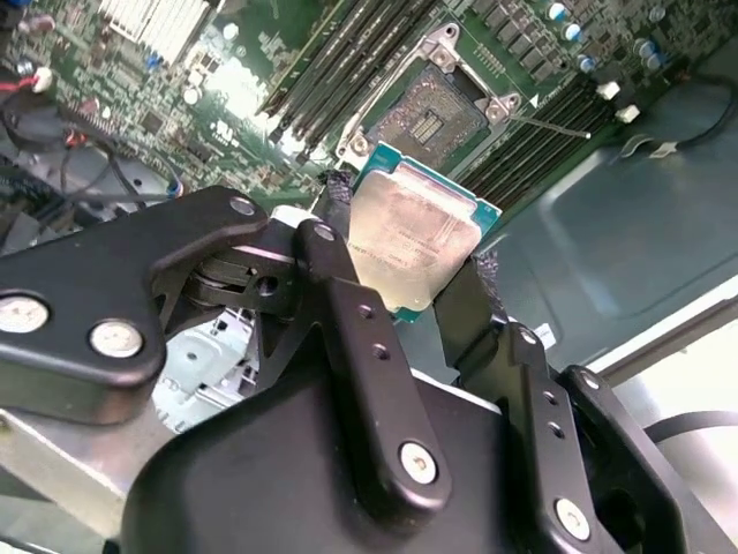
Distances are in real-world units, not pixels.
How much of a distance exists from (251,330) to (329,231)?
0.20 m

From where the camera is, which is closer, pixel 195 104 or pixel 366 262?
pixel 366 262

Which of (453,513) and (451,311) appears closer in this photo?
(453,513)

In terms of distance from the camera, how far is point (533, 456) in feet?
0.25

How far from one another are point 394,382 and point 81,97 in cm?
30.3

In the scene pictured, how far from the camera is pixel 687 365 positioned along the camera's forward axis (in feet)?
1.15

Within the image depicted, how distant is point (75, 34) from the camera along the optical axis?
0.853 ft

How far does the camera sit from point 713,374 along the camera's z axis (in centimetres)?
34.0

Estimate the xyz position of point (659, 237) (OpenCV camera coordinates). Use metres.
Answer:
(0.141, -0.018, 0.219)

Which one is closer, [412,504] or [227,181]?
[412,504]

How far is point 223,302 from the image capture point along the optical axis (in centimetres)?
10.2

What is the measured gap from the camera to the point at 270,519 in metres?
0.05

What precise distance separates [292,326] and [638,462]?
0.08 meters

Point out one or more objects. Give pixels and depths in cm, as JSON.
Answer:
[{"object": "cpu", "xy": [416, 232], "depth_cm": 14.3}]

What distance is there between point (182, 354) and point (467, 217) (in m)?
0.22

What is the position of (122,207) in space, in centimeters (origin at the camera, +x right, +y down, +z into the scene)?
(-18.3, -5.0, 34.0)

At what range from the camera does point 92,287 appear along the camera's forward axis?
6.6cm

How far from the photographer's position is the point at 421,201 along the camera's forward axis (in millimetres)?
138
